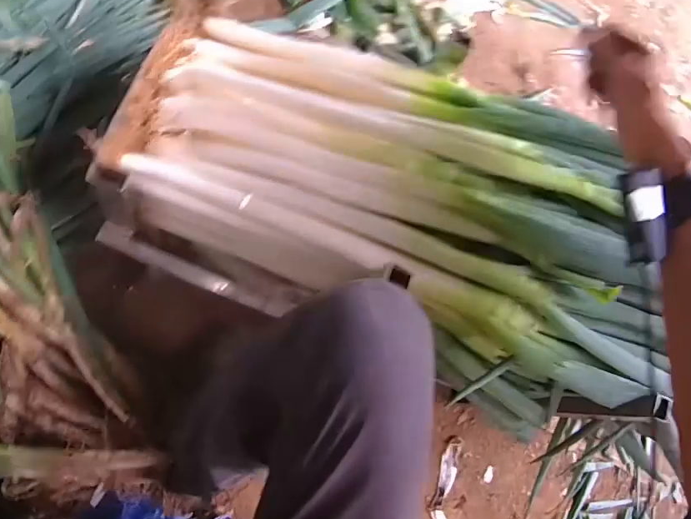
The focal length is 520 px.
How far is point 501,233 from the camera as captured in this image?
1.576 ft

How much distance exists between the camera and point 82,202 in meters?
0.652

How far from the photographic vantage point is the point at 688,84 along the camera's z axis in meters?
1.500

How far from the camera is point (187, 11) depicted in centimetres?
52.6

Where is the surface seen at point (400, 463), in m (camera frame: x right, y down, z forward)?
(0.047, 0.153, 0.367)

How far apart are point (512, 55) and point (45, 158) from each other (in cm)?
104.6

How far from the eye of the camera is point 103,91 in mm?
656

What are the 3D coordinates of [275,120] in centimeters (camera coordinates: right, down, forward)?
(-7.0, -14.4, 51.8)

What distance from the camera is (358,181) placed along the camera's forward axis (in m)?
0.504

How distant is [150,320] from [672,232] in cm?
74.7

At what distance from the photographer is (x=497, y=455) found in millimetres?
918

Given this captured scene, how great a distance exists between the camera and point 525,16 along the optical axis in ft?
4.010

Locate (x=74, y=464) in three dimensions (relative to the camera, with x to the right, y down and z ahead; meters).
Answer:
(-0.362, 0.301, 0.608)

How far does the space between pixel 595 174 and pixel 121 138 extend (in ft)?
1.615

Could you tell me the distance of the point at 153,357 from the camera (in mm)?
813
